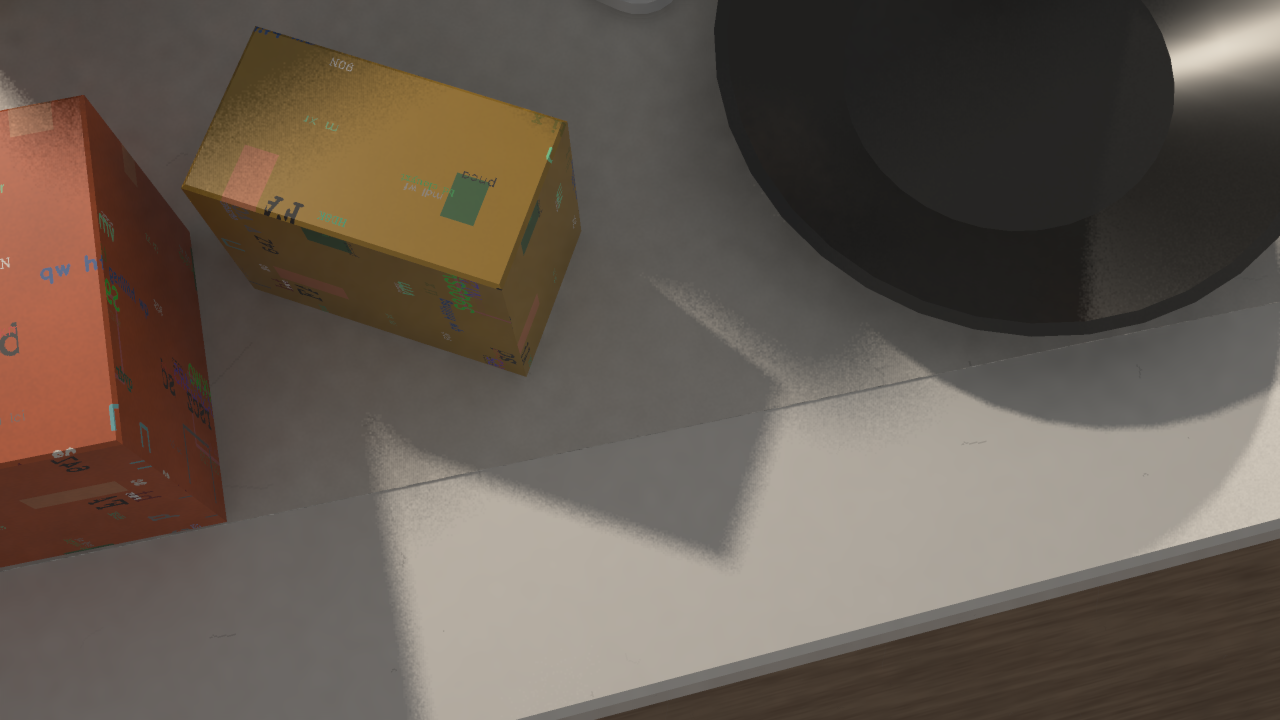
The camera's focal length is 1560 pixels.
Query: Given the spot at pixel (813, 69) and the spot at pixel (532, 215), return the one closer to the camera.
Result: The spot at pixel (532, 215).
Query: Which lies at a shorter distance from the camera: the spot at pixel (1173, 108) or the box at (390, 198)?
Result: The box at (390, 198).
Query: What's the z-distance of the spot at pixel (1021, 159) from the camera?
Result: About 36.4 centimetres.
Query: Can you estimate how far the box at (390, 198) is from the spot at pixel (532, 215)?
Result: About 2.8 centimetres.
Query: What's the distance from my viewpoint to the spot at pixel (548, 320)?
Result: About 35.8 centimetres.
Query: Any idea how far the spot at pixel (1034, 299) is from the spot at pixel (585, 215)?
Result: About 10.4 centimetres.
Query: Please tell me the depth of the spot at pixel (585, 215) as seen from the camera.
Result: About 36.6 centimetres.
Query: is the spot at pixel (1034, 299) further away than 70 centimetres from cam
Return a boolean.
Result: False
